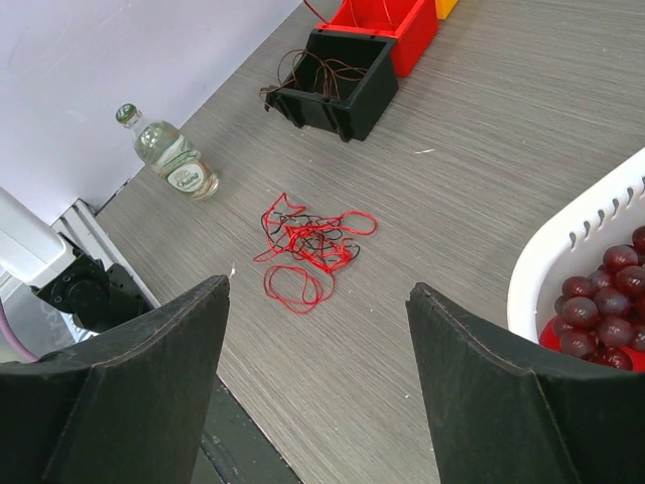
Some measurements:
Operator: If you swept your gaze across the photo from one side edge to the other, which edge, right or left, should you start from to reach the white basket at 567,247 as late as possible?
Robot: Left
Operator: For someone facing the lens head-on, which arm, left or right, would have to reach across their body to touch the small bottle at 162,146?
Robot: Left
